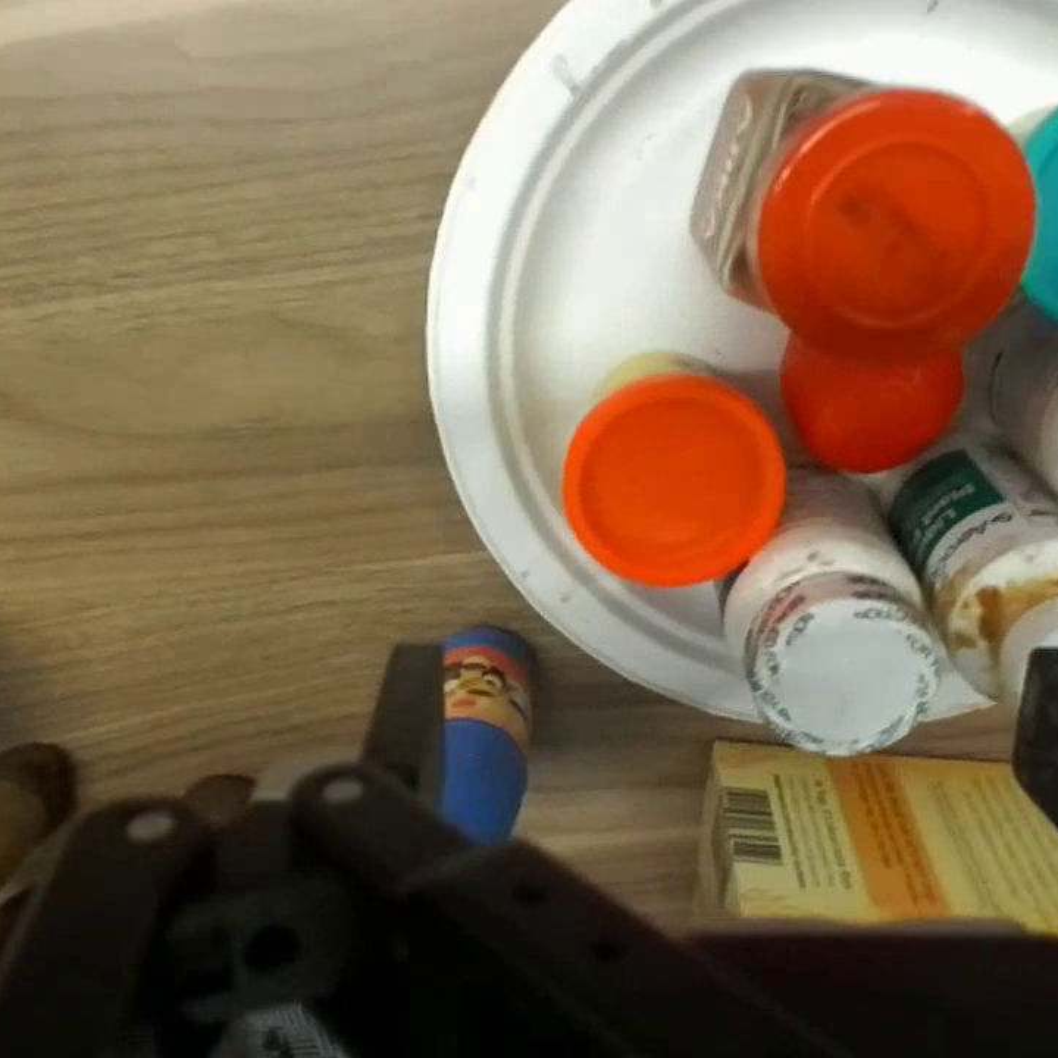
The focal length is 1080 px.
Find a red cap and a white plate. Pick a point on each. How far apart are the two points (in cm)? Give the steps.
Red cap: at (897, 215), depth ≈ 16.9 cm
White plate: at (569, 276), depth ≈ 28.0 cm
Gap in the image plane ≈ 5.1 cm
Depth gap = 28.0 − 16.9 = 11.1 cm
Distance = √(gap in the image plane² + depth gap²) = √(5.1² + 11.1²) = 12.2 cm
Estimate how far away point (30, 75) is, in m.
0.27
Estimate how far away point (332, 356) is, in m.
0.29
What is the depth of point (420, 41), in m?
0.26
